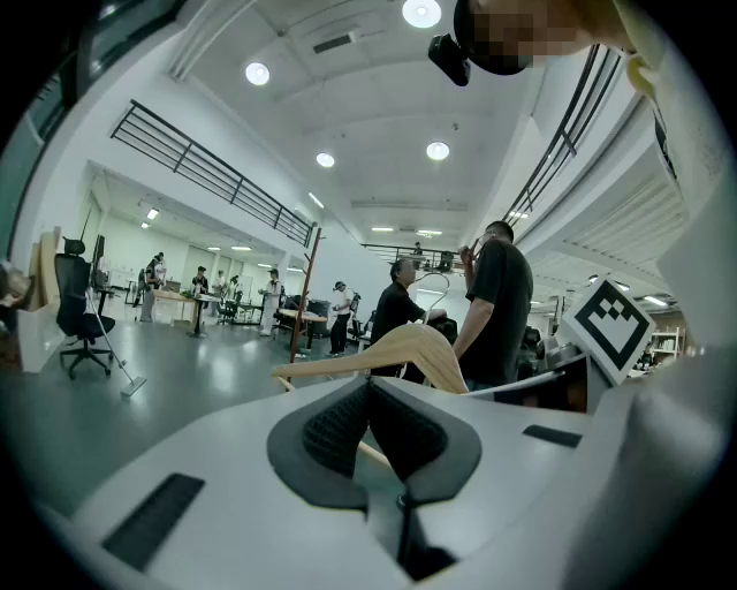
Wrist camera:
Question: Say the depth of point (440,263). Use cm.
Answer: 662.0 cm.

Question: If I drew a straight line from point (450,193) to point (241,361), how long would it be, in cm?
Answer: I get 781.5 cm.

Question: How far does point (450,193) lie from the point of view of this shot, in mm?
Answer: It's about 5656 mm away.

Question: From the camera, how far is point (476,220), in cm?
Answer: 613.8 cm or so.

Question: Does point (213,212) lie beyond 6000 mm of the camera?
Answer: no

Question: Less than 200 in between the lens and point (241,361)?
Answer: yes

